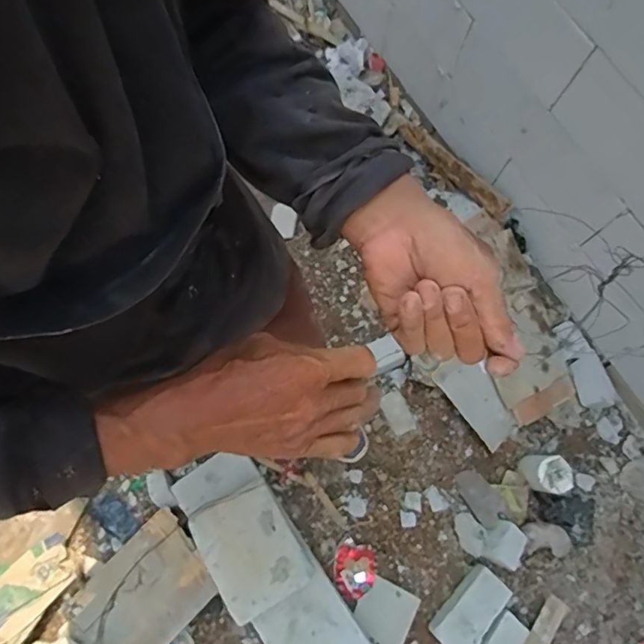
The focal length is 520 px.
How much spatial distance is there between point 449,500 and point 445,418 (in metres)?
0.203

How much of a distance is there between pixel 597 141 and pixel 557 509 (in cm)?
88.2

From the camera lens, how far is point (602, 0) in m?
0.947

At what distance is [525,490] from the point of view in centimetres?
131.0

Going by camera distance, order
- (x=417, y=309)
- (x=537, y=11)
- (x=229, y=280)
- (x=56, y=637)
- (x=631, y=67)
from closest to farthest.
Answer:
(x=417, y=309) → (x=229, y=280) → (x=631, y=67) → (x=537, y=11) → (x=56, y=637)

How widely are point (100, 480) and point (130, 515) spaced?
1.024m

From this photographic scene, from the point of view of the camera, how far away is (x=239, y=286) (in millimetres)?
596

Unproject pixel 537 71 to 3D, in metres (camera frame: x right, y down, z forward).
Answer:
(0.474, -0.552, 1.146)

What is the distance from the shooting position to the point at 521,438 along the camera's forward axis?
138.4cm

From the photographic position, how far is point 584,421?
1448mm

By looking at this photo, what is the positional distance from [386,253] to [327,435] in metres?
0.153

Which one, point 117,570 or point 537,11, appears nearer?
point 537,11

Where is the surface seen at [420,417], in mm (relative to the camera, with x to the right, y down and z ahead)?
(261, 252, 1378)

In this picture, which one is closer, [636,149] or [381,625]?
[636,149]

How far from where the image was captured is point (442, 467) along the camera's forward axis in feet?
4.417

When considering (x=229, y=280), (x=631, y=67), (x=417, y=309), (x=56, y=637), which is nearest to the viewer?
(x=417, y=309)

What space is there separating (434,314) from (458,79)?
1.227 metres

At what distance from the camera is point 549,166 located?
4.117ft

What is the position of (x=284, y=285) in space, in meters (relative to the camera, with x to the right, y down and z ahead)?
(-0.049, -0.048, 0.676)

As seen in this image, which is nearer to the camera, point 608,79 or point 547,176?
point 608,79

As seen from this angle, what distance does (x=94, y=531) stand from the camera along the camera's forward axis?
4.170 ft

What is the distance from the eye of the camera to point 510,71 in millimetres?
1210

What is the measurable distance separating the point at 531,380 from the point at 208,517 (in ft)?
2.900
